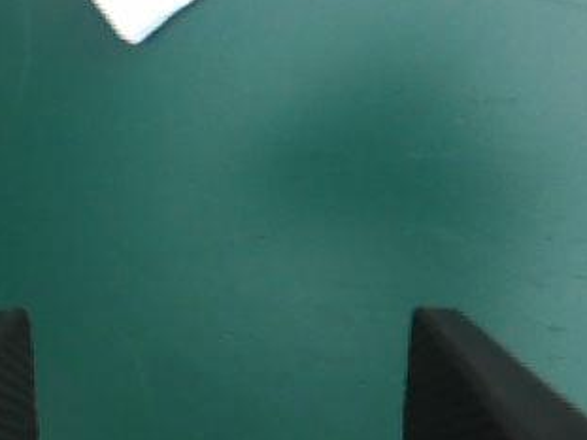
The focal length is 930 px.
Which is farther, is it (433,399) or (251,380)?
(251,380)

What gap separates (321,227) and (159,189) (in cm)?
4.6

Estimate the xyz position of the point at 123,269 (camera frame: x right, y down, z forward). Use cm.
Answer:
(-4.8, 1.4, 26.5)

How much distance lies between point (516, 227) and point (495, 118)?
0.029m

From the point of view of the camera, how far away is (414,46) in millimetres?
244

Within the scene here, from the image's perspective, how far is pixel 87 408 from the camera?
0.275 m

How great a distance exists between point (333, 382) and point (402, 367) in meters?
0.019

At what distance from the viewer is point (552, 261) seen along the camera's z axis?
251mm

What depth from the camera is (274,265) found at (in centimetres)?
26.0

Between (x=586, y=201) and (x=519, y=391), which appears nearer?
(x=519, y=391)

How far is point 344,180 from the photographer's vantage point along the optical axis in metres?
0.252

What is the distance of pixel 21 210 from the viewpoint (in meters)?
0.265

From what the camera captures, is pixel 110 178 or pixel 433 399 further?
pixel 110 178

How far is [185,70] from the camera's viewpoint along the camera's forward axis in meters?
0.251

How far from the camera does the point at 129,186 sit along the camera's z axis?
261mm

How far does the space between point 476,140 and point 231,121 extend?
0.212ft

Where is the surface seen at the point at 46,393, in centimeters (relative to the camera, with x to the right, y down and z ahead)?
(-7.3, 5.1, 27.5)

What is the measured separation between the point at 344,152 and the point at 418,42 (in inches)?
1.36

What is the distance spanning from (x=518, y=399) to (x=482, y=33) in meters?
0.161

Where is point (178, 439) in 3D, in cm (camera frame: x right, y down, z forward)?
(-3.3, 6.2, 27.3)

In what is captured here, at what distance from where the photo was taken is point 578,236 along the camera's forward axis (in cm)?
24.9
